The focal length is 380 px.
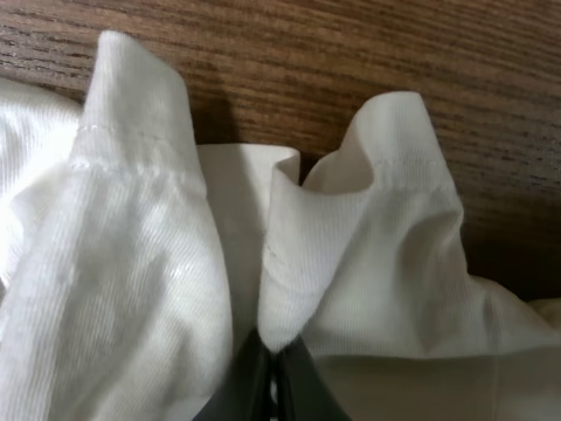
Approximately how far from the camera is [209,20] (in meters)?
0.084

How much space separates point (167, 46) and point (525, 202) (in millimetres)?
100

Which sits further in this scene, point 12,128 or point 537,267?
point 537,267

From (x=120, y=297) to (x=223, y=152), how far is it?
0.129 ft

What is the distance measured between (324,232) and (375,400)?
5.2 centimetres

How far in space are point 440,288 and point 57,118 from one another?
0.097 meters

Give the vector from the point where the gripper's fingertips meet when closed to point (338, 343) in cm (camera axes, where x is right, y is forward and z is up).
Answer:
(1.6, 0.0, 0.0)

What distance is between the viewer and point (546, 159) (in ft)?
0.330

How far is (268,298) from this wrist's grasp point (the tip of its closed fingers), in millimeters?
17

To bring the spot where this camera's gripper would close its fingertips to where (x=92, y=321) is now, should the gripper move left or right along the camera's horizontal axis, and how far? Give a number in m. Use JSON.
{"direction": "left", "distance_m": 0.037}

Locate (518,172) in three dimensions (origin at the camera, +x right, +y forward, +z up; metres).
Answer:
(0.063, 0.101, 0.010)

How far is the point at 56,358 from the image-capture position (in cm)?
7.5

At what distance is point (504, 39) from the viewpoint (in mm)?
92

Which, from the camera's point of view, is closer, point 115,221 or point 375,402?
point 115,221

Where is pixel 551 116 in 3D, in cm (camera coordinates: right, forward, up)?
(7.0, 9.8, 2.4)

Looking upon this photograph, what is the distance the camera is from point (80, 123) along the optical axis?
77 millimetres

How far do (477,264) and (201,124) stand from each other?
0.083m

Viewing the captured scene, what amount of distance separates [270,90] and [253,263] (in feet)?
0.135

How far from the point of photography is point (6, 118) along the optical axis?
7.9cm

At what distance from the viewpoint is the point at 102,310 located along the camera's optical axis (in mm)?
79

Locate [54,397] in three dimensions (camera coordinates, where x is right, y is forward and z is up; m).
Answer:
(-0.046, 0.076, -0.038)

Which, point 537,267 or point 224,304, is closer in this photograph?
point 224,304

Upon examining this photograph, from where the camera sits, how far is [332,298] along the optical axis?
0.297ft

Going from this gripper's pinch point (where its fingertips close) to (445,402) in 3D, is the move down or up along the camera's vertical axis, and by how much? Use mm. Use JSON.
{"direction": "down", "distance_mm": 18}

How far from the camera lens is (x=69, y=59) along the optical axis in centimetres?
8.2
